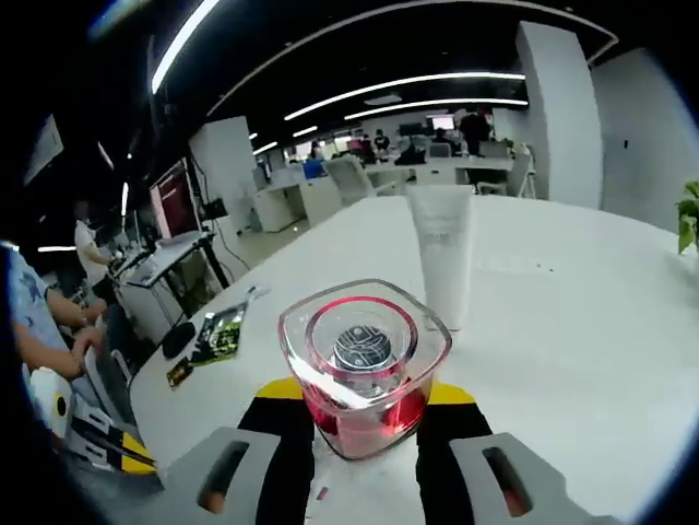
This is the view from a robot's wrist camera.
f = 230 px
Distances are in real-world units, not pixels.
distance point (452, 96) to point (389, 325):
549 centimetres
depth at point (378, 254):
52 centimetres
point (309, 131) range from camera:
490 centimetres
